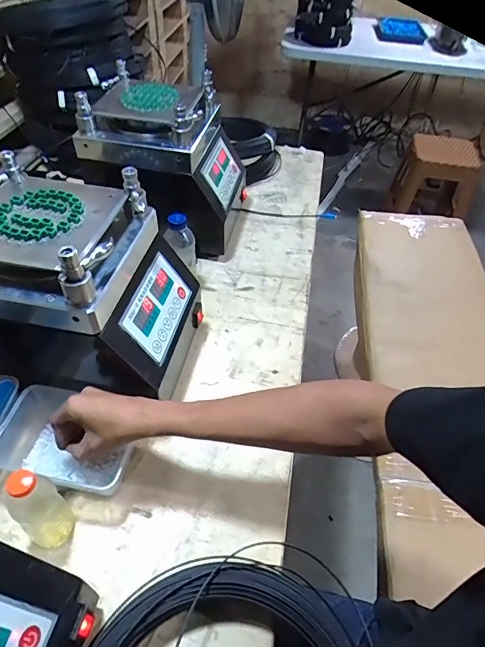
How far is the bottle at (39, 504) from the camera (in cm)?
47.7
